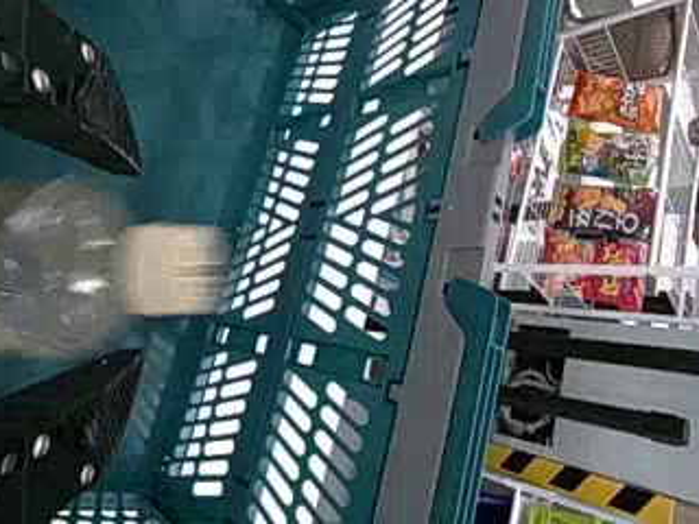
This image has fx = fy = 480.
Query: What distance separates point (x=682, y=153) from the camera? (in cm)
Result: 112.1 cm.
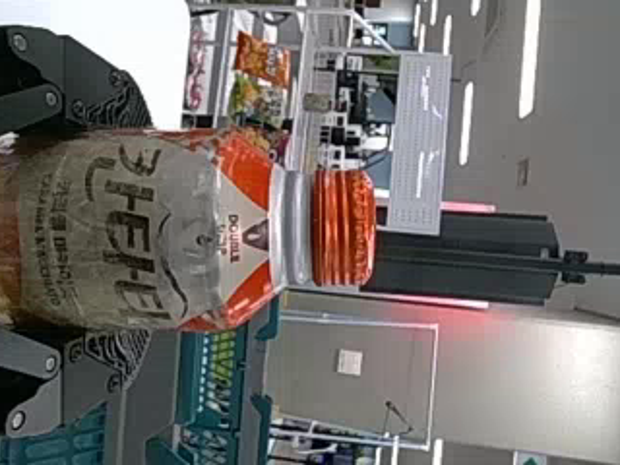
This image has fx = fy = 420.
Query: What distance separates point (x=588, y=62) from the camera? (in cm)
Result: 316.9 cm.
